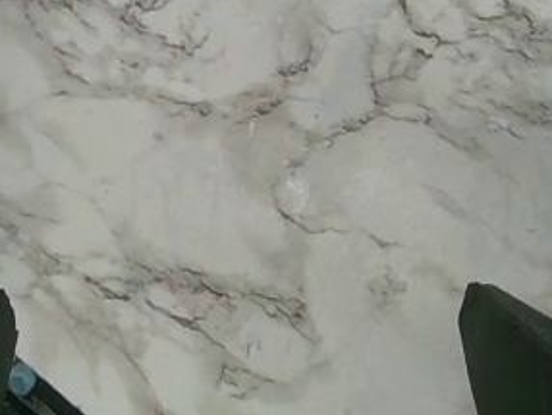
What is the distance between the camera and the spot at (520,278)? 0.264 m
Depth reading at the spot at (325,168)? 0.301 m
How far back from the lens is the spot at (377,394)? 0.297 m
What's the depth to the spot at (396,414)? 0.293 m
Camera distance of the spot at (427,273)? 0.282 m
